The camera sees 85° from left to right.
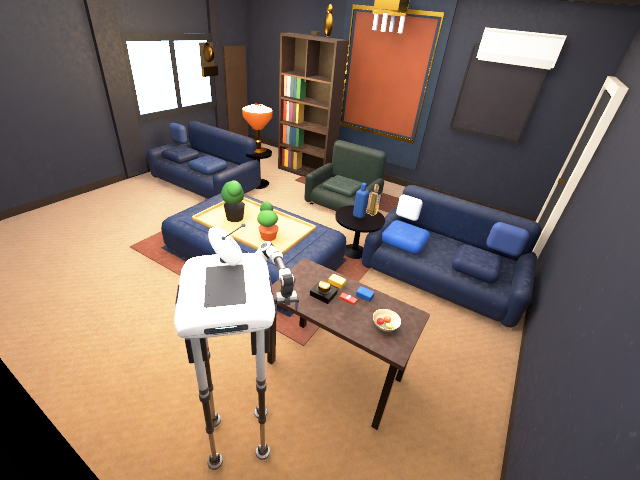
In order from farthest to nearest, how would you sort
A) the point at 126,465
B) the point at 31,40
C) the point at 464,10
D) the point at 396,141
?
the point at 396,141 → the point at 464,10 → the point at 31,40 → the point at 126,465

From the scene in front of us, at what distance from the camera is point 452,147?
562.6 cm

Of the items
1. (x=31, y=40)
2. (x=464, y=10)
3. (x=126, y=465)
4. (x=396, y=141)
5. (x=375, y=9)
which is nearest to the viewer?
(x=126, y=465)

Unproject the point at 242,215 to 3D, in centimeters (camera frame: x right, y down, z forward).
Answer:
(-88.7, -28.0, 397.0)

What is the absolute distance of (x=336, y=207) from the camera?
16.903ft

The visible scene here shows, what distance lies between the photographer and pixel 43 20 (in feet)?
13.255

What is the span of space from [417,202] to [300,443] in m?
2.758

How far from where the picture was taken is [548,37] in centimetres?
432.3

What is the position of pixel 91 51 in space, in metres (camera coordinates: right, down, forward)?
(-3.007, -2.480, 4.563)

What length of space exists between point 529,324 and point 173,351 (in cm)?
330.2

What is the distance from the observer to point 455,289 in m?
3.617

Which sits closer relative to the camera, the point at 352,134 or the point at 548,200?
the point at 548,200

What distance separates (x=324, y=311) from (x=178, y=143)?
468.7cm

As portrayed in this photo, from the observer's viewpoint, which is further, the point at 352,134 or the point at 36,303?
the point at 352,134

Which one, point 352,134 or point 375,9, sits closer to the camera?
point 375,9

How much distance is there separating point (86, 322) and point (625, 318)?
3.864 metres

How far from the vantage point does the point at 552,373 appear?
2183mm

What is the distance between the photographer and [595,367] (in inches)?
64.84

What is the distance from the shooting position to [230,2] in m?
6.109

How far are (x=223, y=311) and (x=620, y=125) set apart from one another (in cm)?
362.8

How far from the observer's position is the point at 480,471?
7.811 feet

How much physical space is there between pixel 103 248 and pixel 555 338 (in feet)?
14.878

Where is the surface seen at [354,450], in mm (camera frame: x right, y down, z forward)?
(241, 1473, 2426)
